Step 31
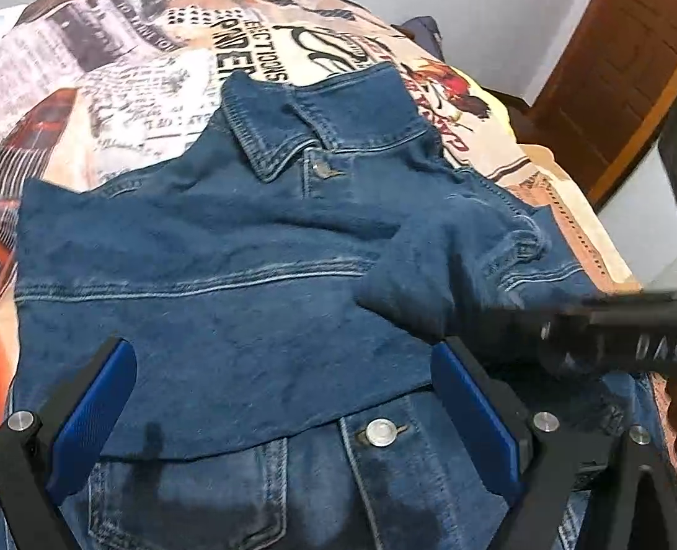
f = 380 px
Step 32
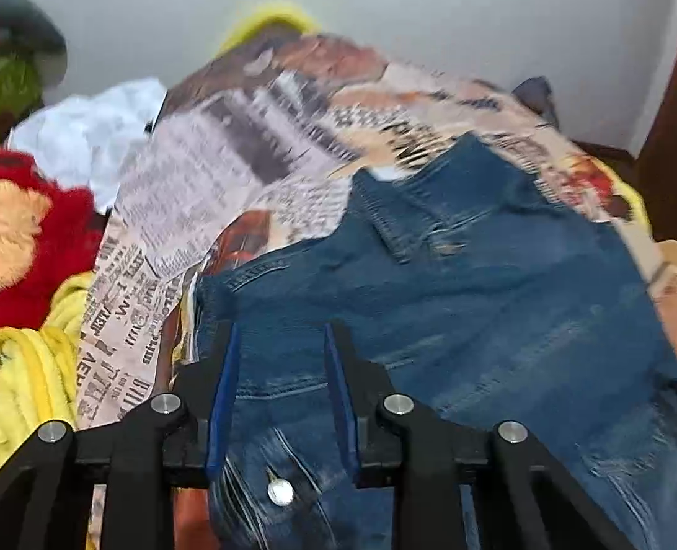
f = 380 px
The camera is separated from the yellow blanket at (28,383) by 22.6 centimetres.
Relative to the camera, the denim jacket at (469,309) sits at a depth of 30.8 centimetres.
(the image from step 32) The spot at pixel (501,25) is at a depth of 121.4 centimetres.
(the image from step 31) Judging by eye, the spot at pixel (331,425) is 19.1 centimetres from the camera.
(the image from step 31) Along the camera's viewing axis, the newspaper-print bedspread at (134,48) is 39.4 centimetres out.
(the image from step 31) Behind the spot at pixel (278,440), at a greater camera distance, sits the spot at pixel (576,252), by 19.5 centimetres.
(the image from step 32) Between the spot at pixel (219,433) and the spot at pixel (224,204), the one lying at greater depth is the spot at pixel (224,204).
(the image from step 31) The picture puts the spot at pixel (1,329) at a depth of 19.3 centimetres.
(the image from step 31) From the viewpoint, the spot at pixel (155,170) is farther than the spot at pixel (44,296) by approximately 9.7 centimetres.
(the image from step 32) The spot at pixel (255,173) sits 45.6 centimetres from the camera.
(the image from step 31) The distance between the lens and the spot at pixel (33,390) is 15.7 centimetres.
